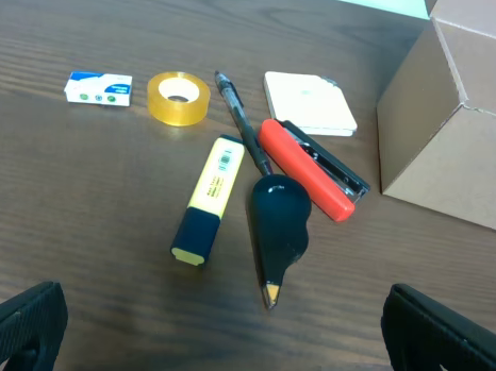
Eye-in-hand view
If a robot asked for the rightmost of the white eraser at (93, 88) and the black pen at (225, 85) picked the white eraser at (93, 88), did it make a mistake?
yes
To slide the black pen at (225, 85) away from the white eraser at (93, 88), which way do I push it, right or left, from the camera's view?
right
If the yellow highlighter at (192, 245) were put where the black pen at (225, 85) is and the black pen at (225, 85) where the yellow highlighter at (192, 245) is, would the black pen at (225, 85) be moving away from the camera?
no
